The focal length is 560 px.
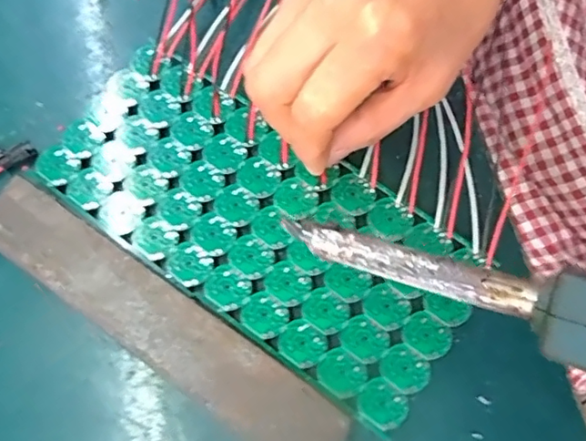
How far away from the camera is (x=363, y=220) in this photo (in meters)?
0.275

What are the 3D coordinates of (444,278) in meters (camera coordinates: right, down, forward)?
(0.050, 0.019, 0.186)

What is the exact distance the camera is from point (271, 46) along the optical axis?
0.238m

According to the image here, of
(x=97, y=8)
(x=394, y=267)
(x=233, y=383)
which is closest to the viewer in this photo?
(x=394, y=267)

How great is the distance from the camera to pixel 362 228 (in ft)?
0.900

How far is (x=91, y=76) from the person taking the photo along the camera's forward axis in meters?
0.301

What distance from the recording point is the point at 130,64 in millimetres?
300

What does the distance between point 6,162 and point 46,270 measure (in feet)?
0.230

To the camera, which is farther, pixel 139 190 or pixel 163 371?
pixel 139 190

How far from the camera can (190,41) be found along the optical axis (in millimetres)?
302

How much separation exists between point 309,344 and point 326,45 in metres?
0.132

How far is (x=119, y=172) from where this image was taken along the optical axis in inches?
11.19

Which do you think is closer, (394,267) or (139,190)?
(394,267)

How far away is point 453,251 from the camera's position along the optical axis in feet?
0.883

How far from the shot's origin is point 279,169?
11.09 inches

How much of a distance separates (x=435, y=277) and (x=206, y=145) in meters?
0.148

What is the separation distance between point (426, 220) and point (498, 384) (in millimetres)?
83

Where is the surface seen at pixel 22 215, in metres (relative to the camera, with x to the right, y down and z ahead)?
(-0.131, -0.002, 0.269)

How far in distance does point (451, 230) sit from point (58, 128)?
209 mm

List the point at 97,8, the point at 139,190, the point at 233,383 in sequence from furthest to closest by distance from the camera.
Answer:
the point at 97,8
the point at 139,190
the point at 233,383

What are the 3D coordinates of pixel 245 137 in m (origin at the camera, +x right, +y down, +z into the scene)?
(-0.025, -0.043, 0.285)

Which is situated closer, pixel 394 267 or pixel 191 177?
pixel 394 267

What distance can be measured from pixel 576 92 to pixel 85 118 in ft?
0.873
